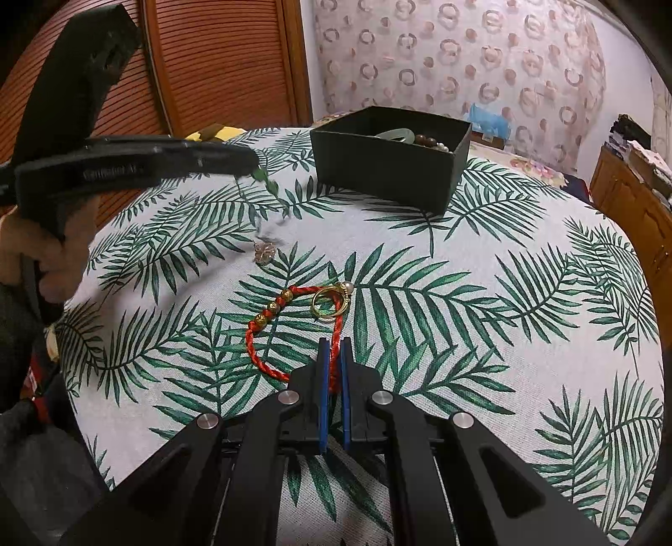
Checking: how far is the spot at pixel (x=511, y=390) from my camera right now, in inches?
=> 4.1 inches
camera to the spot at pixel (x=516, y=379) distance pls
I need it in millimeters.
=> 106 millimeters
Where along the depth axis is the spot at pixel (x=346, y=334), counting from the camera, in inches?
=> 5.4 inches
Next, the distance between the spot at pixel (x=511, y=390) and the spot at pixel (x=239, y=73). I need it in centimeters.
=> 127.5 centimeters
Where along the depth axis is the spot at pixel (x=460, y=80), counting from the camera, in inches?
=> 50.5 inches
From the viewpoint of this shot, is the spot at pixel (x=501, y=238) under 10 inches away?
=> yes
